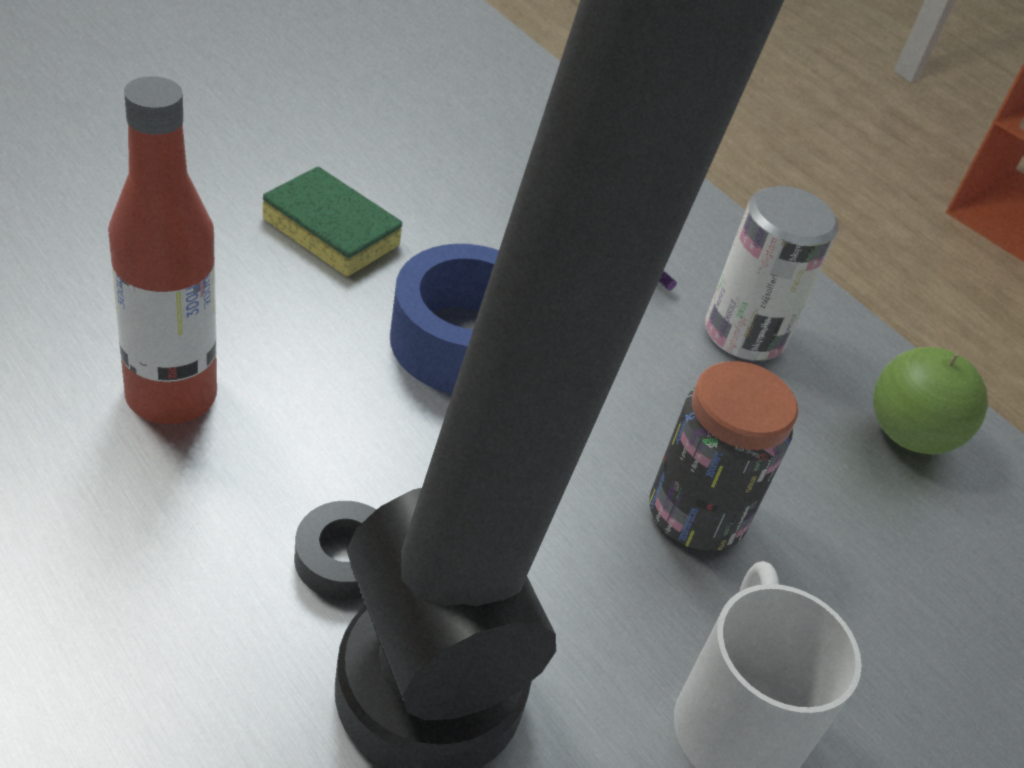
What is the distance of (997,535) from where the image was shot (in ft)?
2.707

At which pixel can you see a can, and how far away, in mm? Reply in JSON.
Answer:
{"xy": [770, 272], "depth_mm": 848}

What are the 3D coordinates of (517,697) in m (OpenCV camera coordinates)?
(0.003, 0.168, 0.637)

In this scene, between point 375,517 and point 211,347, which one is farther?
point 211,347

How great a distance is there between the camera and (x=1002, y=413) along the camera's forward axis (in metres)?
2.023

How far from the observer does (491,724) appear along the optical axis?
24.53 inches

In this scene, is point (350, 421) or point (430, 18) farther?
point (430, 18)

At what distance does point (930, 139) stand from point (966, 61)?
0.433 meters

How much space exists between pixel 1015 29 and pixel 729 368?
280.2 cm

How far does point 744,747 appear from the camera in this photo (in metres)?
0.627

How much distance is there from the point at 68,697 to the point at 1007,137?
7.384ft

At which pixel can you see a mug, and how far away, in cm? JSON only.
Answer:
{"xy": [777, 663], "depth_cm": 69.0}

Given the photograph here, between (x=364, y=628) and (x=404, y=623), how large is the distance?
0.094 meters

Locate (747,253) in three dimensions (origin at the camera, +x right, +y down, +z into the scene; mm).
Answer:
(169, -94, 853)

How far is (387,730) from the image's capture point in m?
0.611

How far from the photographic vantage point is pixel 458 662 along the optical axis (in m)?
0.560

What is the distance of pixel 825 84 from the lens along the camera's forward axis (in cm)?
272.8

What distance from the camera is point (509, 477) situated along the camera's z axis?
0.498 meters
